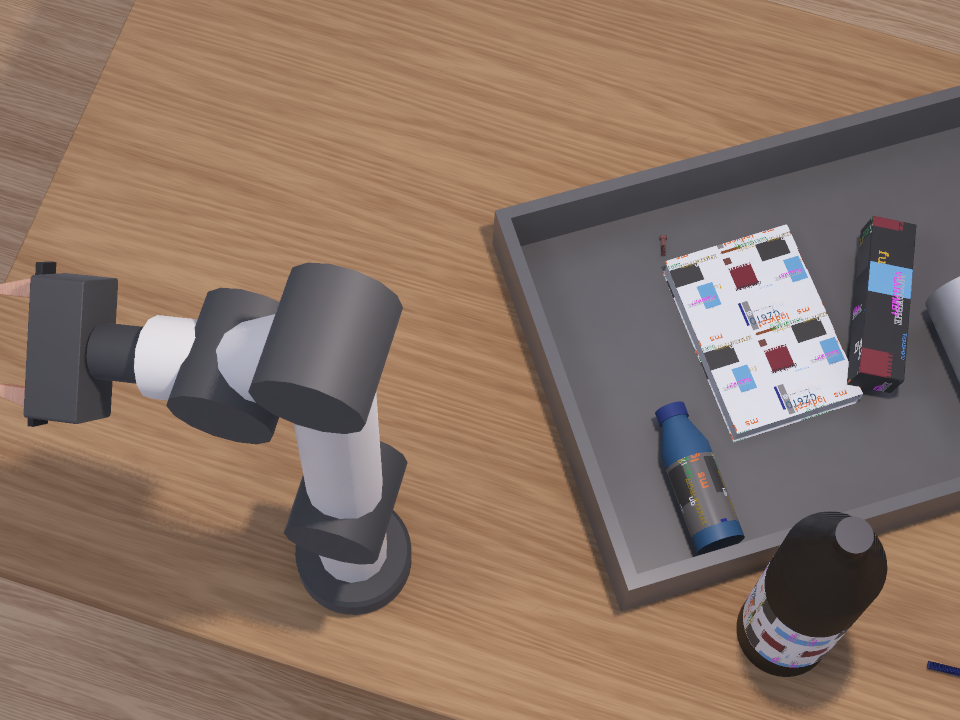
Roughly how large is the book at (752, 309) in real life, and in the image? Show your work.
Physical span ~ 19.6 cm
Endpoints: (725, 243), (799, 421)
Span in pixels = sqrt((799 - 725)**2 + (421 - 243)**2) = 193 px
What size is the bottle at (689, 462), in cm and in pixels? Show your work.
Physical span ~ 14.8 cm
Endpoints: (668, 404), (721, 547)
Span in pixels = sqrt((721 - 668)**2 + (547 - 404)**2) = 153 px
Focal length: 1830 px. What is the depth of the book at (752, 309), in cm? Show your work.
Distance from the camera = focal length * physical span / span in pixels = 1830 * 19.6 / 193 = 185.8 cm
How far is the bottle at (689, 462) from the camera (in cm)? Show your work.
Distance from the camera = focal length * physical span / span in pixels = 1830 * 14.8 / 153 = 177.0 cm
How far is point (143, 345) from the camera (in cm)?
135.1
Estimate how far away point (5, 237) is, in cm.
260.7
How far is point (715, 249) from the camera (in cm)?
183.0
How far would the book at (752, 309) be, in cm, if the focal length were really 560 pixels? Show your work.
Distance from the camera = focal length * physical span / span in pixels = 560 * 19.6 / 193 = 56.9 cm
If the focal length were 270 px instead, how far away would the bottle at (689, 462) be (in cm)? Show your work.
Distance from the camera = focal length * physical span / span in pixels = 270 * 14.8 / 153 = 26.1 cm
